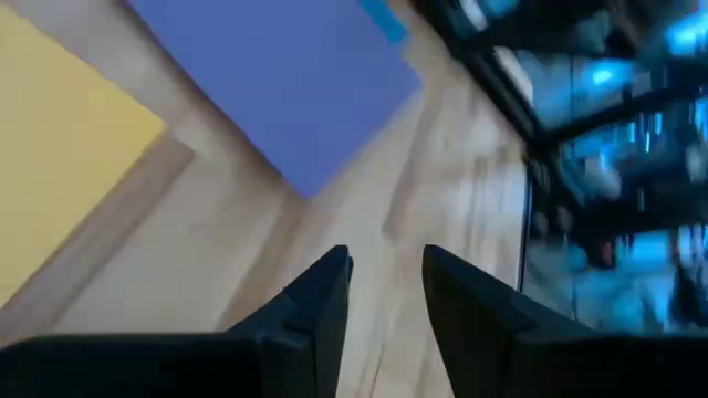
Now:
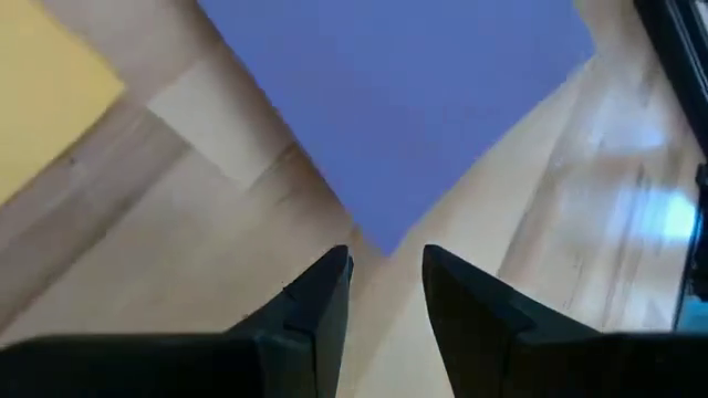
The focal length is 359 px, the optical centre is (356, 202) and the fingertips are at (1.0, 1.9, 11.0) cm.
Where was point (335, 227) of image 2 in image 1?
[278, 192]
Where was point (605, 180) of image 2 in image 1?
[451, 171]
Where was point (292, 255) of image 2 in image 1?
[256, 209]
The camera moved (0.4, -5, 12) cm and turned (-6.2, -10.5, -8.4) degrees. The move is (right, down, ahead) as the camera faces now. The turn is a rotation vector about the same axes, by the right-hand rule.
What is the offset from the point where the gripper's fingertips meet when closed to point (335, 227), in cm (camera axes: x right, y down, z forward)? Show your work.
In image 1: (278, 192)
Lens distortion: small
Without the rotation = (278, 192) rotated by (6.2, 10.5, 8.4) degrees = (349, 147)
Disparity in y = 147 − 227 = -80 px
Pixels from centre = 147 − 202 = -55 px
Depth = (focal length × move down − pixels from centre × move ahead) ÷ disparity = (359 × (-5) − (-55) × 12) ÷ (-80) = (-1795 − (-660)) ÷ (-80) = -1135 ÷ (-80) = 14.2 cm
Right of the camera = (x − centre x) × depth ÷ focal length = (335 − 356) × 14.2 ÷ 359 = -0.8 cm
Down from the camera = (y − centre y) × depth ÷ focal length = (227 − 202) × 14.2 ÷ 359 = 1.0 cm
Offset = (right, down, depth) − fingertips = (-0.8, 1.0, 14.2) − (1.0, 1.9, 11.0) = (-1.8, -0.9, 3.2) cm
Between the fingers? no
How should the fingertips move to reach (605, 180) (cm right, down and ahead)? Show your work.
In image 1: (451, 171)
Lens distortion: small
Without the rotation = (451, 171) rotated by (6.2, 10.5, 8.4) degrees = (535, 148)
Disparity in x = 535 − 605 = -70 px
Pixels from centre = 535 − 356 = 179 px
Depth = (focal length × move right − pixels from centre × move ahead) ÷ disparity = (359 × 0.4 − 179 × 12) ÷ (-70) = (143.6 − 2148) ÷ (-70) = -2004.4 ÷ (-70) = 28.6 cm
Right of the camera ≈ 20.0 cm
Down from the camera ≈ -1.8 cm
Offset = (right, down, depth) − fingertips = (20.0, -1.8, 28.6) − (1.0, 1.9, 11.0) = (19.0, -3.7, 17.6) cm
Between the fingers? no
